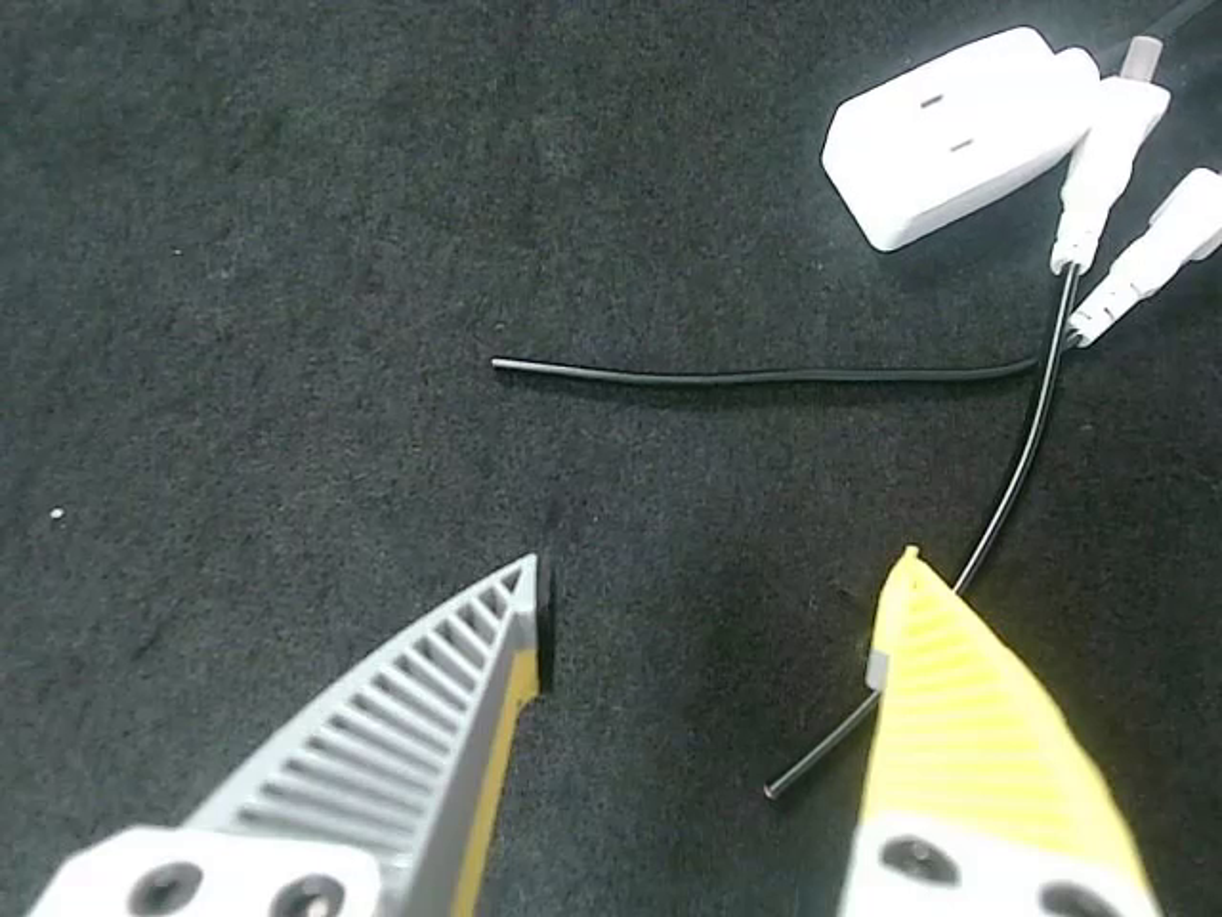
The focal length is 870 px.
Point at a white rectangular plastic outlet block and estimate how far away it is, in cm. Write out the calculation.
Position in the image: (940, 142)
Edge pixels: (934, 61), (999, 197)
Apparent size = √((999 − 934)² + (197 − 61)²) = 151 px
Actual size ≈ 3.2 cm
Depth = focal length × actual size ÷ apparent size = 870 × 3.2 ÷ 151 = 18.4 cm
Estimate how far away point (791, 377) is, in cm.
18.8
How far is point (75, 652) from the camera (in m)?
0.176
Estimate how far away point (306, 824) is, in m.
0.080
